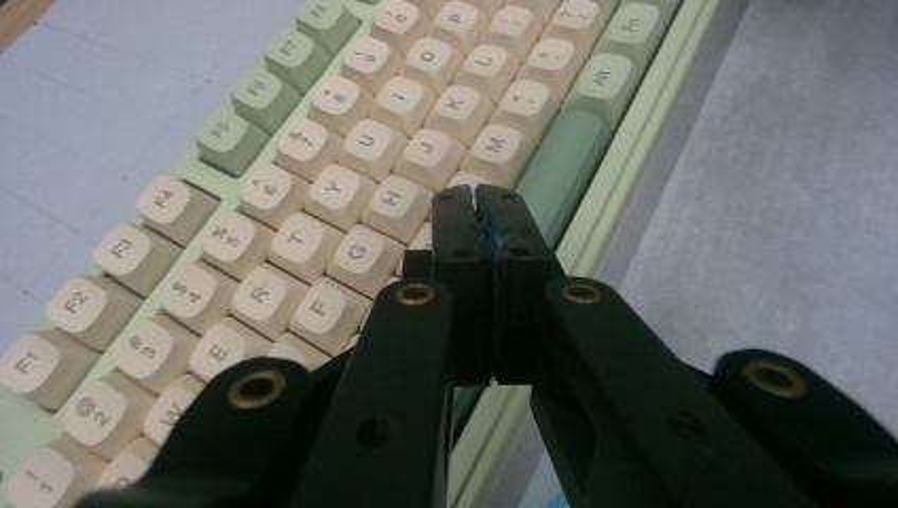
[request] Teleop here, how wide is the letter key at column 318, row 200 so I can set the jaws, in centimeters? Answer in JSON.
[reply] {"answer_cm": 2.2}
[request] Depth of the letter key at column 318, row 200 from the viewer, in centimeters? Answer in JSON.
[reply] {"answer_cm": 17.9}
